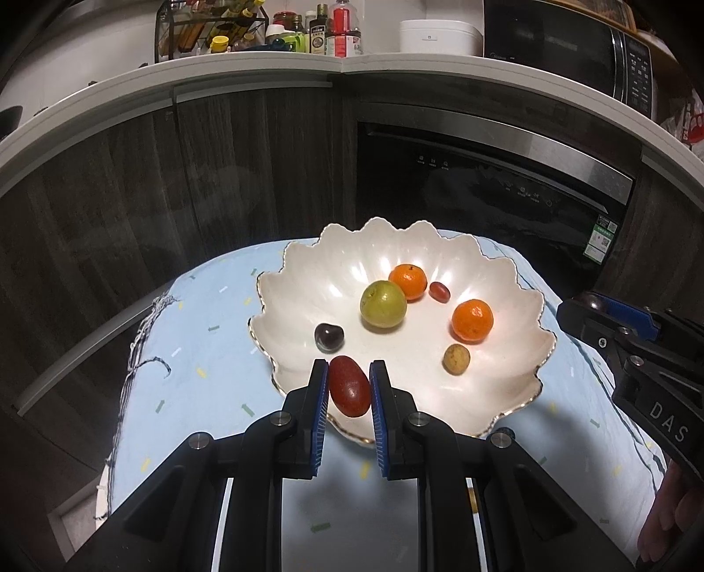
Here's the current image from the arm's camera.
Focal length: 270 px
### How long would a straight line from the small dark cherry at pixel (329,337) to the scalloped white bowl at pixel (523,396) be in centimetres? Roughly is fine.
18 centimeters.

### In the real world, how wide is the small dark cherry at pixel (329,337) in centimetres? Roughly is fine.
3 centimeters.

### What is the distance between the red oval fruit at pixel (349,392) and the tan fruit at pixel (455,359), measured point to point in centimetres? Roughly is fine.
16 centimeters.

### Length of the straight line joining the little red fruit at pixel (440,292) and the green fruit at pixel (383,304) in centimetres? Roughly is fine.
9 centimeters.

